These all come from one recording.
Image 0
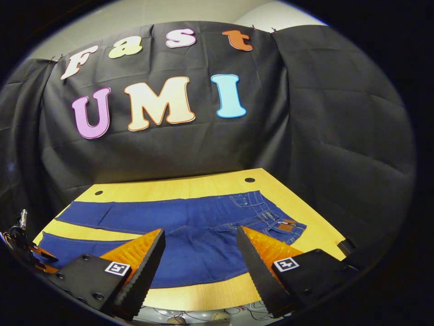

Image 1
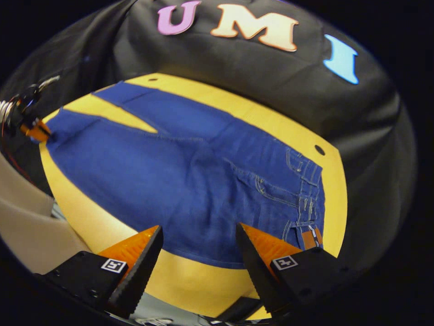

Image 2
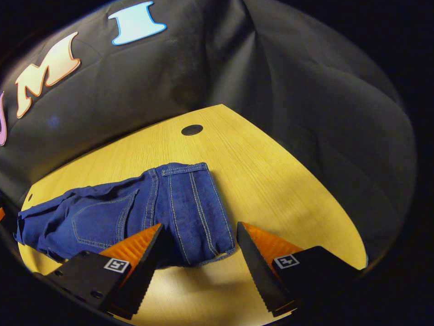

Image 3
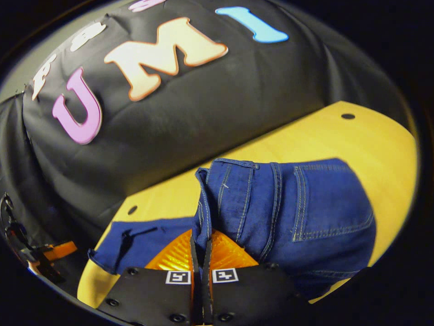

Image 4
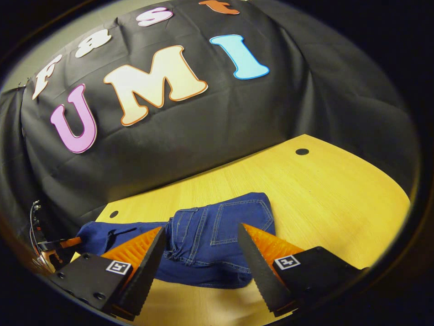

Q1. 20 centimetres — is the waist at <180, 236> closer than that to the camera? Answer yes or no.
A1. No

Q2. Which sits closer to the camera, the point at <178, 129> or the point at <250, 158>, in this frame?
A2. The point at <178, 129>

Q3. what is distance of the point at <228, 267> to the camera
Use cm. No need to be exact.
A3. 19 centimetres

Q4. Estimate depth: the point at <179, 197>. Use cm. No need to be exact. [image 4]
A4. 52 centimetres

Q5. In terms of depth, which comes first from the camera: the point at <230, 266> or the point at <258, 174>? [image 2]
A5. The point at <230, 266>

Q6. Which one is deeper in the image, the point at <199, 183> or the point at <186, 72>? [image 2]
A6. The point at <186, 72>

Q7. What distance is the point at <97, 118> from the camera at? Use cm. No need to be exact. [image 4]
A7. 42 centimetres

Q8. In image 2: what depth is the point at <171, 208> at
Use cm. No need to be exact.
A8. 16 centimetres

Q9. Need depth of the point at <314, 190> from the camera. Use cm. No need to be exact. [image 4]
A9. 34 centimetres

